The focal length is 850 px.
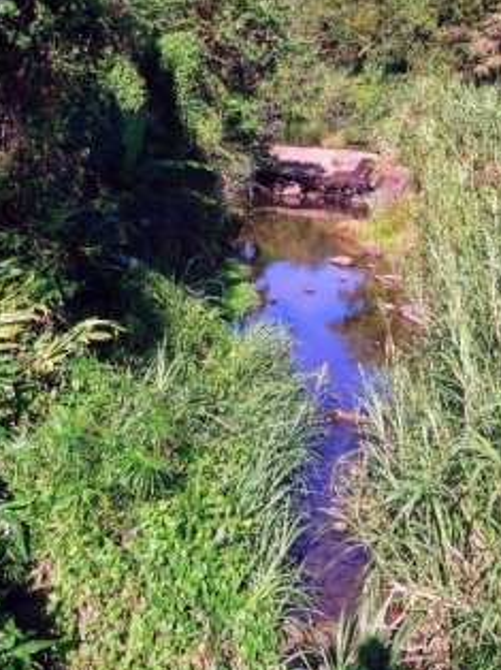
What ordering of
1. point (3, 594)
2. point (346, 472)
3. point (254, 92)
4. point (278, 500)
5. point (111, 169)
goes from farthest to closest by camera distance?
1. point (254, 92)
2. point (111, 169)
3. point (346, 472)
4. point (278, 500)
5. point (3, 594)

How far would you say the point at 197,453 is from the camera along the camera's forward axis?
5.06 meters

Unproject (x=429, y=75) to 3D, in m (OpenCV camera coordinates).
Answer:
(4.72, -6.81, 21.41)

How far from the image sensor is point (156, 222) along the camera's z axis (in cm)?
1053

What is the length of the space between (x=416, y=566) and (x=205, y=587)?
3.65 feet

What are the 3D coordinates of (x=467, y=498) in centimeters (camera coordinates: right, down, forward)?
(111, 81, 439)

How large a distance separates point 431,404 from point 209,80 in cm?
977

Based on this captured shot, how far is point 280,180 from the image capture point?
19.3 m

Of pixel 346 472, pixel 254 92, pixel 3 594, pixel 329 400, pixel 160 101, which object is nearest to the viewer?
pixel 3 594

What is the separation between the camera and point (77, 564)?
165 inches

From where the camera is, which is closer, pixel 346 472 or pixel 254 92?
pixel 346 472

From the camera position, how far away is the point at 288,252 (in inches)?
583

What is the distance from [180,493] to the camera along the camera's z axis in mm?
4569

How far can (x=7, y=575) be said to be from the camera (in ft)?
13.8

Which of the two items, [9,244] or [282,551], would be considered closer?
[282,551]

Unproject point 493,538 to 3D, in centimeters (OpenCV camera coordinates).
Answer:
(117, 96, 419)

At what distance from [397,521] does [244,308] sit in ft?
19.4

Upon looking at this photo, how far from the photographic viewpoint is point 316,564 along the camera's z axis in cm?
554

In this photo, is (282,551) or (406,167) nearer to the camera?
(282,551)

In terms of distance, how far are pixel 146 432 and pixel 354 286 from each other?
814cm

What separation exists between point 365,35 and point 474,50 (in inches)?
444

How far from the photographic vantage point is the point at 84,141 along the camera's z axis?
9.00m

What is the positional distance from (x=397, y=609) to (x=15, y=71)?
14.8ft
